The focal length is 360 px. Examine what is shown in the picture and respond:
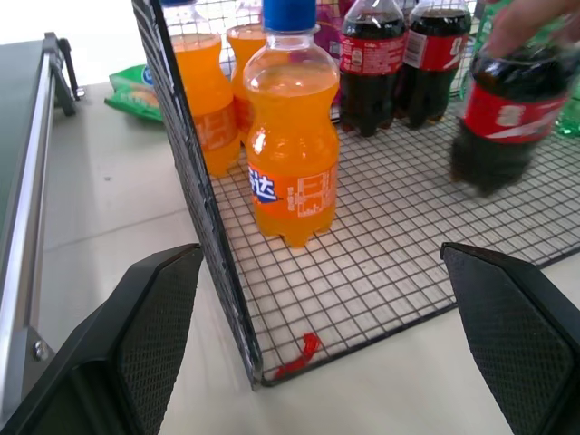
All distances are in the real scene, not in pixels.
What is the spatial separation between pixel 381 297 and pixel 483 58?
18.1 cm

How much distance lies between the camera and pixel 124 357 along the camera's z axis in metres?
0.060

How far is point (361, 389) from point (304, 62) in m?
0.182

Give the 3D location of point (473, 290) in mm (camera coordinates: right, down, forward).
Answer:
(45, 17, 87)

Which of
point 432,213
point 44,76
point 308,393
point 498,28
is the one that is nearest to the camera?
point 308,393

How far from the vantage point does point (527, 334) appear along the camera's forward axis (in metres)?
0.066

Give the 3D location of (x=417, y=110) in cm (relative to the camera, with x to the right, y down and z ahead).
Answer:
(13.6, -11.7, 38.0)

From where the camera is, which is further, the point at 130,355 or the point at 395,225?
the point at 395,225

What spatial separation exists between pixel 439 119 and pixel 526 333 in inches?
14.95

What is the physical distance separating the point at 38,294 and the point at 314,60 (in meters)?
0.189

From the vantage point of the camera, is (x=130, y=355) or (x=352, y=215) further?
(x=352, y=215)

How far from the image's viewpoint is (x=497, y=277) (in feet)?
0.250

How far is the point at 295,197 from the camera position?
0.234m

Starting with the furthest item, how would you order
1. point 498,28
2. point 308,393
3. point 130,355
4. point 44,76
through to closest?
point 44,76, point 498,28, point 308,393, point 130,355

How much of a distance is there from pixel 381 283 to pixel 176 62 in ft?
0.616

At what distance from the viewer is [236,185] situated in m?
0.325

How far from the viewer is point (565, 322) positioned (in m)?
0.061

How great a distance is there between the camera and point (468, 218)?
29.0cm

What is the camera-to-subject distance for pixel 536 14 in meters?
0.217

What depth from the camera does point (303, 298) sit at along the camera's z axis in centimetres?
23.9

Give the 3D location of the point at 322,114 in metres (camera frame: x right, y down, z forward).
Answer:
(0.020, -0.064, 0.216)

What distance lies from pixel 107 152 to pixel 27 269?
0.234 meters

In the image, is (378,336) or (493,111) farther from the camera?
(493,111)
